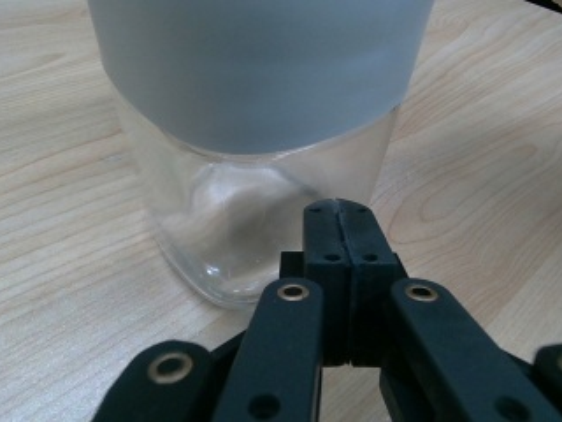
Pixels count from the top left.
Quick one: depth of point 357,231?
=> 0.099 meters
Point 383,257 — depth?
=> 0.083 meters
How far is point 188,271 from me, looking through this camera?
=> 0.202 meters
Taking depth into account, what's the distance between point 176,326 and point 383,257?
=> 0.128 meters
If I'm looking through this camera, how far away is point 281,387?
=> 0.052 meters
